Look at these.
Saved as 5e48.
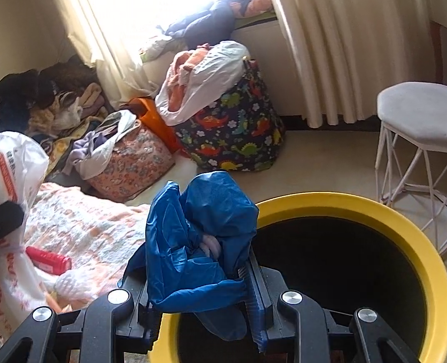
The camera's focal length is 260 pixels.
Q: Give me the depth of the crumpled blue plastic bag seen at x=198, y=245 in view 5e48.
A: 9.8 cm
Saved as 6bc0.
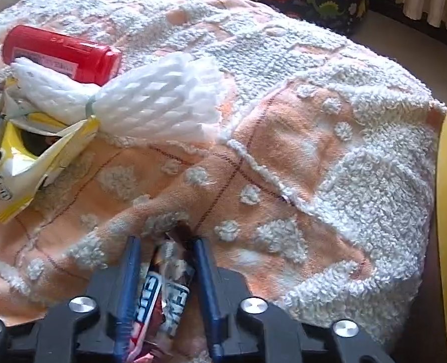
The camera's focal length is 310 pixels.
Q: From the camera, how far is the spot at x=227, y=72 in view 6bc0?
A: 18.6 cm
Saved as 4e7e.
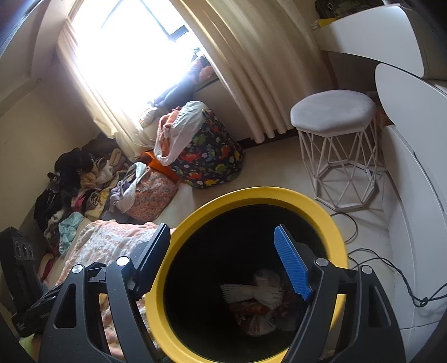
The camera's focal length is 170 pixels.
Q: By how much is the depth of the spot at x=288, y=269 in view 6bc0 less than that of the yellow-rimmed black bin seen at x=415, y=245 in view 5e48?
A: 5.7 cm
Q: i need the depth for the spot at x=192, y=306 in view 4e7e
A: 23.0 cm
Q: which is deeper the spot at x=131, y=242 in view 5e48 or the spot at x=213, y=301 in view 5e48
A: The spot at x=131, y=242 in view 5e48
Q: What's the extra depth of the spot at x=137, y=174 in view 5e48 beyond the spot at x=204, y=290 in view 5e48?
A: 132.7 cm
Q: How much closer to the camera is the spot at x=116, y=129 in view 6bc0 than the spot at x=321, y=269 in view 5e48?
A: 14.3 cm
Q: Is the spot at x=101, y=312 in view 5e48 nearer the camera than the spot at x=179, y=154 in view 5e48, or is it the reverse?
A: The spot at x=101, y=312 in view 5e48
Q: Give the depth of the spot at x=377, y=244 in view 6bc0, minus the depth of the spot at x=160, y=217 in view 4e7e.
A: -127.6 cm
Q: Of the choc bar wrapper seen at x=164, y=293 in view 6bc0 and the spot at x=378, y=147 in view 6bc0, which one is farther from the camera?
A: The spot at x=378, y=147 in view 6bc0
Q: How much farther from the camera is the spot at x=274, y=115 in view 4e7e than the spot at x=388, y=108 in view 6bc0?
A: 87.6 cm
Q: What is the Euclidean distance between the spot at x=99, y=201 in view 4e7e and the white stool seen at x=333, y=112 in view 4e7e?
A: 191.6 cm
